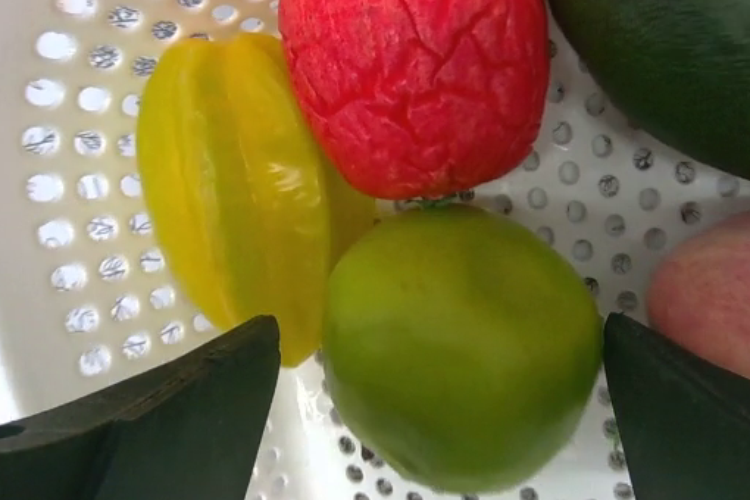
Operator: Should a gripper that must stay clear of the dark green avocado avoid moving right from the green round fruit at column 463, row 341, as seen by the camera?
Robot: Yes.
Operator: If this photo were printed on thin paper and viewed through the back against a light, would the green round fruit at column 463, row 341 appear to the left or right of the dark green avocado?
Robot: Right.
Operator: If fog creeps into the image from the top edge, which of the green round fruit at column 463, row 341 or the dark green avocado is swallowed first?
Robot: The dark green avocado.
